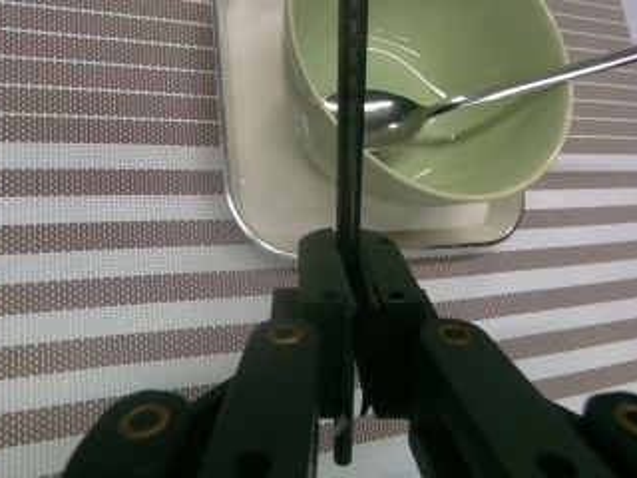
Judging by eye, the thin black chopstick at column 351, row 120 is 9.1 cm from the camera.
As the crow flies, the thin black chopstick at column 351, row 120 to pixel column 225, row 339 is 11.8 cm.
The segment joining pixel column 626, row 130 and pixel column 38, row 319 has a length of 35.4 cm.
The picture puts pixel column 225, row 339 at a depth of 17.8 cm.
The estimated depth of pixel column 80, row 34 from the camera is 18.3 cm.
Between pixel column 40, row 106 and pixel column 626, row 130, the more distant from the lens is pixel column 626, row 130.
Pixel column 612, row 24 and pixel column 80, row 34 sit about 34.6 cm from each other.
From the viewpoint of this photo, pixel column 223, row 295 is 18.1 cm away.
